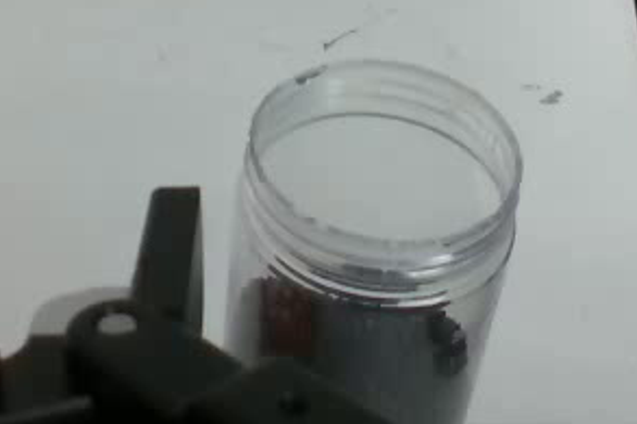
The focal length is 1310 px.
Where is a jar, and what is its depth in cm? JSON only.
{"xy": [375, 218], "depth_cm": 29.8}
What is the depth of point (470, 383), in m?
0.317
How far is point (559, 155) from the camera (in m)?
0.558
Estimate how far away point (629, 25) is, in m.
0.638
